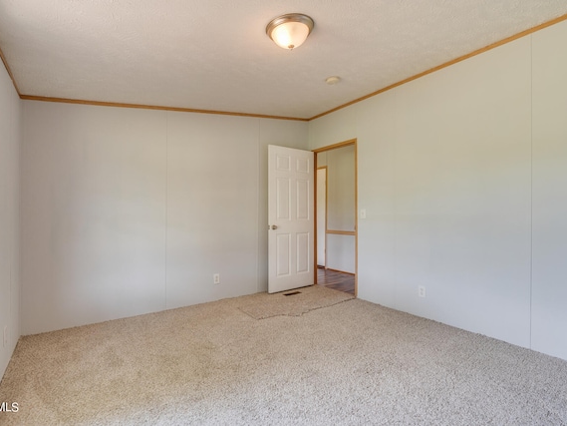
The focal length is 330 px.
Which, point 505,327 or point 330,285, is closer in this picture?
point 505,327

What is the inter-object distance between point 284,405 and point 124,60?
2.85 m

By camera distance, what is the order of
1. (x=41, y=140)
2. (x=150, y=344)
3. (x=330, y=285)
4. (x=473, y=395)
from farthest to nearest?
(x=330, y=285), (x=41, y=140), (x=150, y=344), (x=473, y=395)

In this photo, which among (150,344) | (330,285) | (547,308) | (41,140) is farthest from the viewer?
(330,285)

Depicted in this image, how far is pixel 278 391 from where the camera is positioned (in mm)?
2047

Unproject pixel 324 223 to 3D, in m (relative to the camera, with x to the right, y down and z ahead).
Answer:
(0.81, 0.22, 6.45)

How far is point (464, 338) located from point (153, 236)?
3340 mm

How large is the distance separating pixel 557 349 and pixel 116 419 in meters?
2.98

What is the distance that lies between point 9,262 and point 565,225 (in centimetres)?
426

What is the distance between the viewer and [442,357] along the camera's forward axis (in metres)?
2.45

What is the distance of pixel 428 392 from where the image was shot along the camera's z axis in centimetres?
201

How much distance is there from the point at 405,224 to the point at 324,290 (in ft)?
5.20

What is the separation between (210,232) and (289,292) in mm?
1330

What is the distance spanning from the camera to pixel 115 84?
3.18 m

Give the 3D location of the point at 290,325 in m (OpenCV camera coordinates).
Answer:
(0.07, 1.10, 3.20)

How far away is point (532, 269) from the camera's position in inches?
97.9

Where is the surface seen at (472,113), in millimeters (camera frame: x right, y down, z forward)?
(1669, -877, 2860)

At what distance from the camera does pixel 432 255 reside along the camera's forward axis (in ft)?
10.5

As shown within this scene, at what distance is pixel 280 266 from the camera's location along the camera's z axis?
4.49 m

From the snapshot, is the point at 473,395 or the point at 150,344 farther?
the point at 150,344

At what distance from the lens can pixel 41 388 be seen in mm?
2167

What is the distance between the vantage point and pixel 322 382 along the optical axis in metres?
2.14

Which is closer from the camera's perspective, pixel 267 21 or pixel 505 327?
pixel 267 21
